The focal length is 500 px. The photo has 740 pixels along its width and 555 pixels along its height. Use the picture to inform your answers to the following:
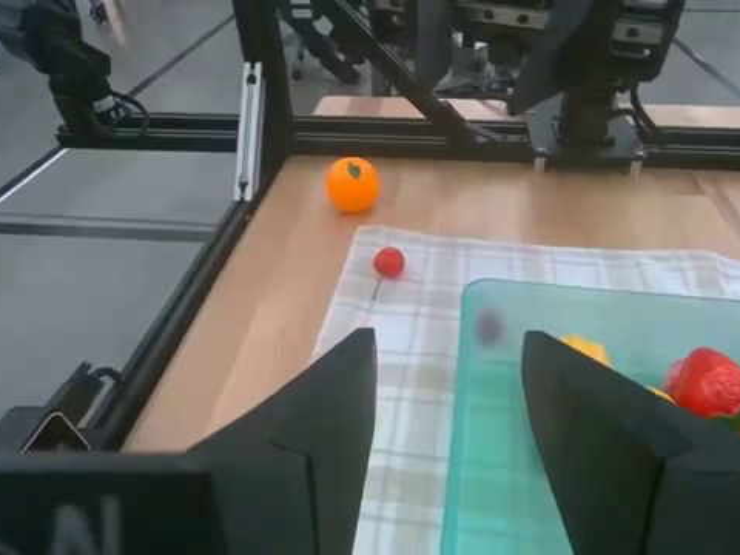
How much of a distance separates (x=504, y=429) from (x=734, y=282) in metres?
0.250

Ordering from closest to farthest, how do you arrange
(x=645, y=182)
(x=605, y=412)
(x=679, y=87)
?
(x=605, y=412)
(x=645, y=182)
(x=679, y=87)

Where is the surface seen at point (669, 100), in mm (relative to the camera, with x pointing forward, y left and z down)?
(2678, -1700, -1000)

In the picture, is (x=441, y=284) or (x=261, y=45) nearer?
(x=441, y=284)

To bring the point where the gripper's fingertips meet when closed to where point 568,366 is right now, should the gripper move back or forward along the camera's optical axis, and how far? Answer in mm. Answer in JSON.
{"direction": "back", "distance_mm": 24}

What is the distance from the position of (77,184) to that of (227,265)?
226.1cm

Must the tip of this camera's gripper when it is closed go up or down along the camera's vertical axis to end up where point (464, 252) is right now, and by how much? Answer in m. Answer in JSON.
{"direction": "up", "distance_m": 0.041}

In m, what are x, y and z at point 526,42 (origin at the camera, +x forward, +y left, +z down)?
(0.298, -0.096, -0.145)

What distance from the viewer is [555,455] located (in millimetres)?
93

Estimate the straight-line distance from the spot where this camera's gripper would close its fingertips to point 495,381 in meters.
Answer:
0.243

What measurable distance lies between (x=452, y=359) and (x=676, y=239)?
0.263 m

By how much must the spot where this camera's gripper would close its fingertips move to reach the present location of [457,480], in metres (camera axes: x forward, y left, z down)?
(0.178, -0.032, 0.100)

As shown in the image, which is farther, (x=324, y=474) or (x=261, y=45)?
(x=261, y=45)

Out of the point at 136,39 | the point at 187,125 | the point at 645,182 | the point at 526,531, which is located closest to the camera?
the point at 526,531

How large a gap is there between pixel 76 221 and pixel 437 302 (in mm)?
2116

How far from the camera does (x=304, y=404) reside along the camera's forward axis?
7.2 cm

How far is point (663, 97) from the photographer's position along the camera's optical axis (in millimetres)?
2795

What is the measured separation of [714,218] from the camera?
0.467m

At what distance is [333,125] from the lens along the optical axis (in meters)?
0.624

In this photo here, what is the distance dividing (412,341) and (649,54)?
0.238 m

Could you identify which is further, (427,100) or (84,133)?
(84,133)

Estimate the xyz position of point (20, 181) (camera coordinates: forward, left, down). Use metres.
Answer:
(2.368, 1.580, -0.438)

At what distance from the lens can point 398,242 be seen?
454 mm

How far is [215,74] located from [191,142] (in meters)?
2.947

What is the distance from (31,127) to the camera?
9.294ft

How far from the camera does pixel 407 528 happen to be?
267 millimetres

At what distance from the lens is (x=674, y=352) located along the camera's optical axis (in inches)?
12.27
